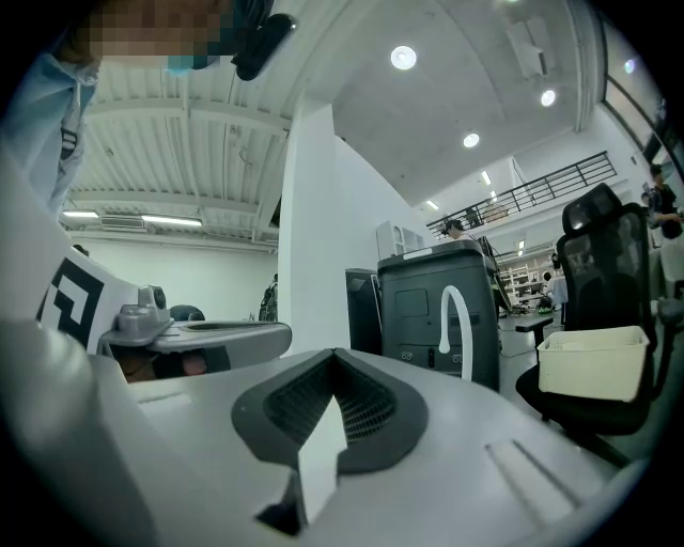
how far away is the point at (212, 354) from the camera in this shot 8.2 centimetres
What is the depth value of the point at (475, 225)? 396.7 centimetres
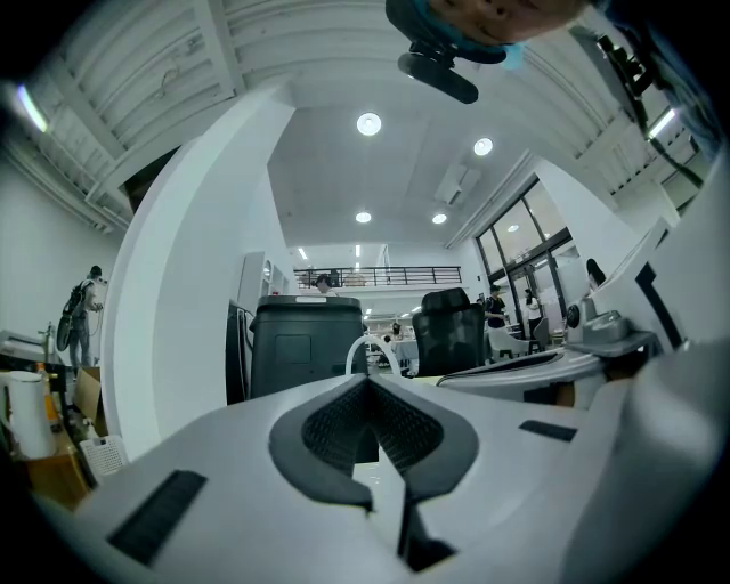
how far away is the point at (447, 343) from the camera in this shot 106.0 centimetres
What is the depth value of the point at (462, 155)? 340.8 centimetres
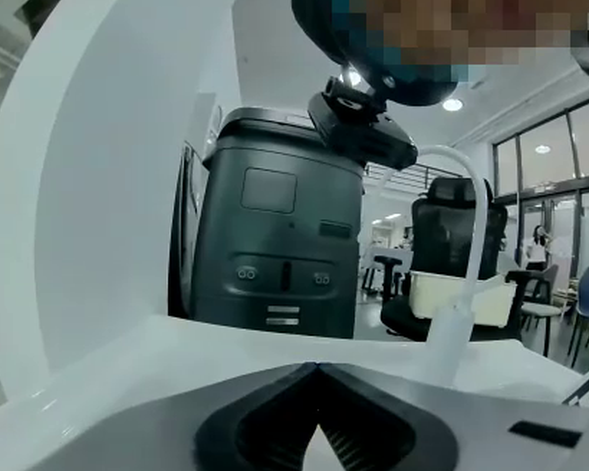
how far away is the point at (141, 369) from the camera in this shot 19.6 centimetres
What is the depth value of the point at (138, 243)? 27.3 centimetres
